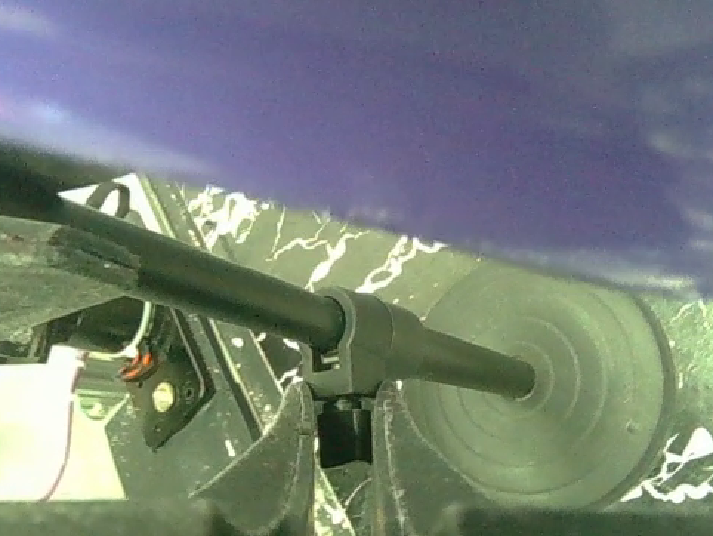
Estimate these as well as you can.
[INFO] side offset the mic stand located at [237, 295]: left by 0.02 meters
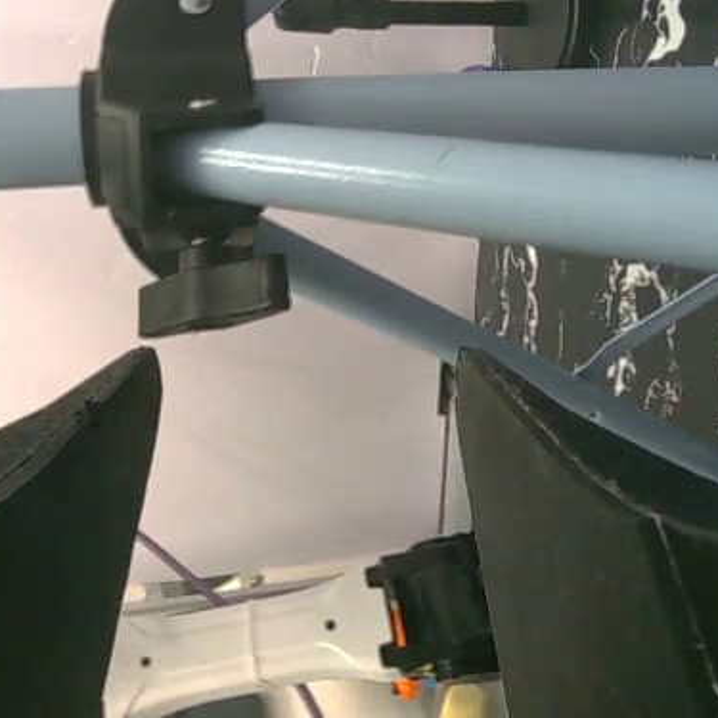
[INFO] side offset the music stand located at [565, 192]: right by 0.04 meters
